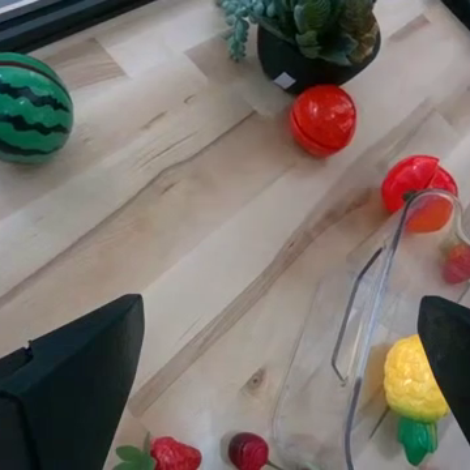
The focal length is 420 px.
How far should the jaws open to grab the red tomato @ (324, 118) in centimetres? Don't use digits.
Five centimetres

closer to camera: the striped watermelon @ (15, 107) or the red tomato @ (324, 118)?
The striped watermelon

